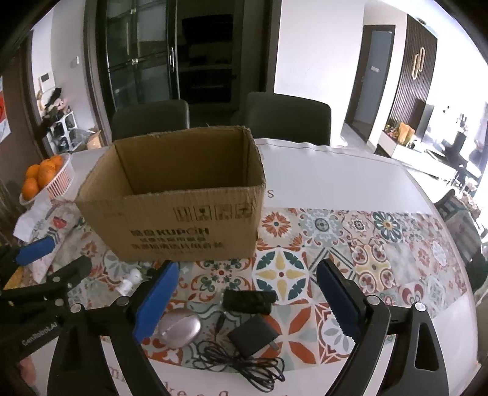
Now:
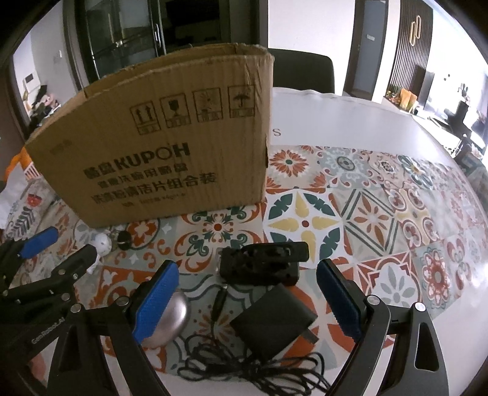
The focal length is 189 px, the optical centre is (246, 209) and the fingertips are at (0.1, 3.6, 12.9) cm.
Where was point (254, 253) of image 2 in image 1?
[244, 294]
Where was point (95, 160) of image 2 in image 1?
[141, 227]
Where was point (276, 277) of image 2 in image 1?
[257, 309]
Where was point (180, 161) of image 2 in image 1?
[202, 236]
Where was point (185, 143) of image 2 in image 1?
[207, 228]
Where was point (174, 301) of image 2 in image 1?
[190, 319]
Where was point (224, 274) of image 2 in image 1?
[225, 305]
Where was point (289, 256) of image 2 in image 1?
[264, 299]
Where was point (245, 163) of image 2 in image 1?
[242, 239]
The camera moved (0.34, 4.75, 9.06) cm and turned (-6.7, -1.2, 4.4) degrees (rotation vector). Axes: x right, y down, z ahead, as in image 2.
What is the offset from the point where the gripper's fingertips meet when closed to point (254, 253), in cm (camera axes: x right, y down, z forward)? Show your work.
Same point in image 1: (244, 294)
Lens distortion: too large to triangulate
Depth ~ 13.5 cm
Right of the camera = (x - centre x) * depth / focal length = (254 - 246) * 13.5 / 189 = 0.6 cm
Down from the camera = (y - centre y) * depth / focal length = (253 - 209) * 13.5 / 189 = 3.1 cm
From the fingertips = (right, down, depth) - fingertips = (0.6, 3.1, 13.5) - (0.1, 3.6, 12.9) = (0.5, -0.5, 0.6) cm
Is that point where the fingertips would close? maybe
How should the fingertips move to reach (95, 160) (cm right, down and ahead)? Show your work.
Same point in image 1: (141, 227)
Lens distortion: too large to triangulate
Depth ~ 11.3 cm
Right of the camera ~ -12.3 cm
Down from the camera ~ -4.0 cm
From the fingertips = (right, down, depth) - fingertips = (-12.3, -4.0, 11.3) - (0.1, 3.6, 12.9) = (-12.4, -7.6, -1.6) cm
Is that point where the fingertips would close? no
